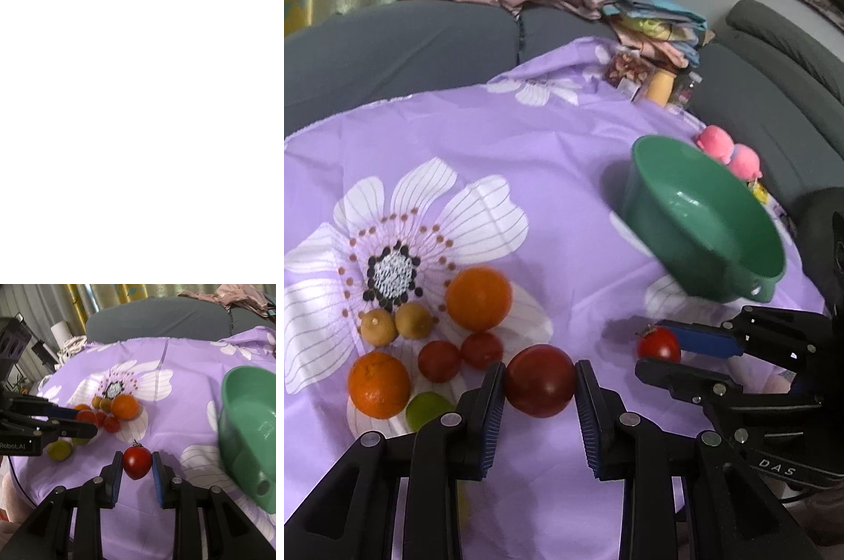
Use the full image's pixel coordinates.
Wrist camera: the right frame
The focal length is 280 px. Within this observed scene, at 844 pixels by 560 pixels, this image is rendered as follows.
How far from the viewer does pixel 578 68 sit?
505 mm

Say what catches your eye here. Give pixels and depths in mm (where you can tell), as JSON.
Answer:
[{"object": "green fruit", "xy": [424, 408], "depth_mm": 126}, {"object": "bowl", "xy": [735, 200], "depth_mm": 303}, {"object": "purple floral cloth", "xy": [566, 168]}]

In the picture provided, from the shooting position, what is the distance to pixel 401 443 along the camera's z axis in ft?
0.196

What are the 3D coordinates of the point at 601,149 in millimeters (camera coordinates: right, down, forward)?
(54, -178, 343)

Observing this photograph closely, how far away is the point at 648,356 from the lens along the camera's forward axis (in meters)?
0.139

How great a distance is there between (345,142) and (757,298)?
49.3 cm

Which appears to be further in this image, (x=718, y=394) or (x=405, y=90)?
(x=405, y=90)

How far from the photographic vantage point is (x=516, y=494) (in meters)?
0.127

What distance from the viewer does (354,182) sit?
21.0cm

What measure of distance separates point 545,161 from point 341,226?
222 mm

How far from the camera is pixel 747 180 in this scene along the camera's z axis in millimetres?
545

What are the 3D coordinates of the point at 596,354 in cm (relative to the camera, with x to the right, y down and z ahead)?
(2.4, 5.4, 19.4)

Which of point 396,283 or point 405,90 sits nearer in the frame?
point 396,283

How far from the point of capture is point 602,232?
0.233 m

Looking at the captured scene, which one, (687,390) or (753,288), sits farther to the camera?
(753,288)

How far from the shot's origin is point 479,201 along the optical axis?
21.6cm

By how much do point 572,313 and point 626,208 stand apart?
0.391 feet
